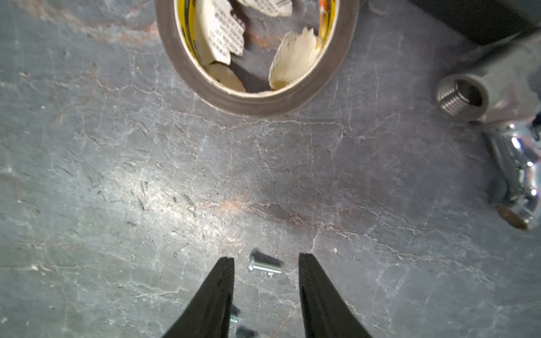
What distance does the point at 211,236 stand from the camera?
0.135 meters

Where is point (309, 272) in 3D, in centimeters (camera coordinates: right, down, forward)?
(1.9, 4.5, 8.3)

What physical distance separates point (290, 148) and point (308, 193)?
3.1 centimetres

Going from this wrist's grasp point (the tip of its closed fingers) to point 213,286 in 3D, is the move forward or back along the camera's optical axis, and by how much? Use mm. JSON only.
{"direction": "back", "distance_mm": 20}

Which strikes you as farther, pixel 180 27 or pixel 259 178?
pixel 259 178

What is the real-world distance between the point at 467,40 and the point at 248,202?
0.535ft

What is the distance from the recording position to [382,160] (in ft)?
0.409

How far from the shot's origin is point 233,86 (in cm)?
11.0

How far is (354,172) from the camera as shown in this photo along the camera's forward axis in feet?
0.414

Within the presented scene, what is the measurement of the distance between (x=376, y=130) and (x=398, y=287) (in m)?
0.109

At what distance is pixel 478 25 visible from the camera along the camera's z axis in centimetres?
10.4

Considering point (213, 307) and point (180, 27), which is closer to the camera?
point (213, 307)

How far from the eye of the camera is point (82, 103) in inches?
4.84

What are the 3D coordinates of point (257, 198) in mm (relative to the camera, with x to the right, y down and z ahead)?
(-6, 23, 130)

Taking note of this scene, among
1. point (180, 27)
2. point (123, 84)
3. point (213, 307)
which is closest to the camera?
point (213, 307)

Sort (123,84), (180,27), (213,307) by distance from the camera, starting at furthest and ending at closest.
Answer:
(123,84) → (180,27) → (213,307)

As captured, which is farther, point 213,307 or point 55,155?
point 55,155

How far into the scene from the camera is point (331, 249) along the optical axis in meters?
0.135

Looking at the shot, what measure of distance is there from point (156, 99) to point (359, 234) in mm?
161

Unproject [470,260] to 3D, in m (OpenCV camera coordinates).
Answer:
(0.145, 0.065, 0.134)

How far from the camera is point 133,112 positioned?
12.3cm

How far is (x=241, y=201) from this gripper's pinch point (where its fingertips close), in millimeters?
47

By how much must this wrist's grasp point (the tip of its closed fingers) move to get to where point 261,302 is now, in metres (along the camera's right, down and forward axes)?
(-0.004, 0.047, 0.047)

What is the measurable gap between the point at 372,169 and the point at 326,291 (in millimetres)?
83

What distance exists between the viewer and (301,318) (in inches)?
5.64

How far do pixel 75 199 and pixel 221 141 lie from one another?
11.1 centimetres

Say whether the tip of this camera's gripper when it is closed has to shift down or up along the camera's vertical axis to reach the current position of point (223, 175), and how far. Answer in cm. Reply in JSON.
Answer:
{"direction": "up", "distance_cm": 4.3}
